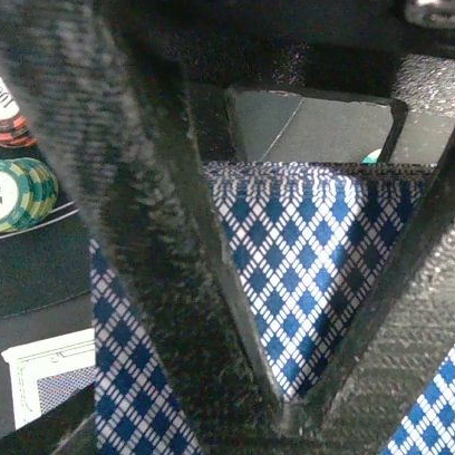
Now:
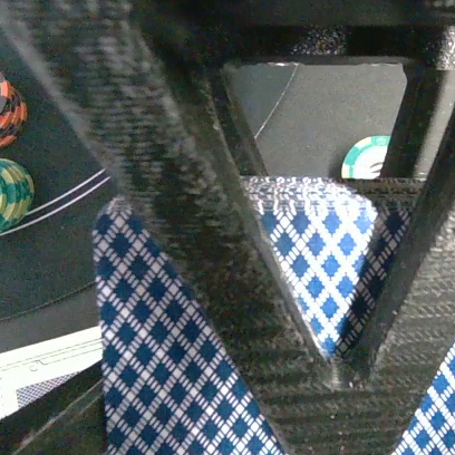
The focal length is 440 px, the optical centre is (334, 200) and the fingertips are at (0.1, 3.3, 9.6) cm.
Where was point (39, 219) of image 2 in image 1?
[62, 217]
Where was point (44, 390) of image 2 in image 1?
[64, 382]
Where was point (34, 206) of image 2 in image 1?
[57, 205]
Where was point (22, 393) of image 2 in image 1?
[43, 383]
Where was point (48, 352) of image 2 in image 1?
[69, 345]
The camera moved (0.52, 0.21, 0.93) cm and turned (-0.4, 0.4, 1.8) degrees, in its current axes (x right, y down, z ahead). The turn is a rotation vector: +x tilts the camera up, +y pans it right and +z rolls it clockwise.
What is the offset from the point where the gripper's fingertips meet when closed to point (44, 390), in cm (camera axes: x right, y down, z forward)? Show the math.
Match in image 1: (64, 382)
Lens distortion: small
Corrected for the turn = (64, 382) rotated by (0.4, -0.4, -1.8) degrees = (66, 388)
Shift in x = 66 - 44 = 22 px
Pixels from centre = 66 - 334 = -268 px
Depth = (focal length · move right - pixels from centre · move ahead) / shift = (440 · 0.52 - (-268) · 0.93) / 22 = (228.8 - (-249.24)) / 22 = 478.04 / 22 = 21.7 cm
Right of the camera ≈ -14.6 cm
Down from the camera ≈ 9.5 cm
From the fingertips = (right, down, depth) - fingertips = (-14.6, 9.5, 21.7) - (0.1, 3.3, 9.6) = (-14.7, 6.2, 12.1) cm
If I closed now, would that point be between the fingertips? no
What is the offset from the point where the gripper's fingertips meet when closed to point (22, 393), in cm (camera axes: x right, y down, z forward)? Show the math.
Match in image 1: (43, 383)
Lens distortion: small
Corrected for the turn = (43, 383) rotated by (0.4, -0.4, -1.8) degrees = (45, 389)
Shift in x = 45 - 22 = 23 px
Pixels from centre = 45 - 334 = -289 px
Depth = (focal length · move right - pixels from centre · move ahead) / shift = (440 · 0.52 - (-289) · 0.93) / 23 = (228.8 - (-268.77)) / 23 = 497.57 / 23 = 21.6 cm
Right of the camera ≈ -15.5 cm
Down from the camera ≈ 9.6 cm
From the fingertips = (right, down, depth) - fingertips = (-15.5, 9.6, 21.6) - (0.1, 3.3, 9.6) = (-15.6, 6.3, 12.0) cm
If I closed now, would that point be between the fingertips? no
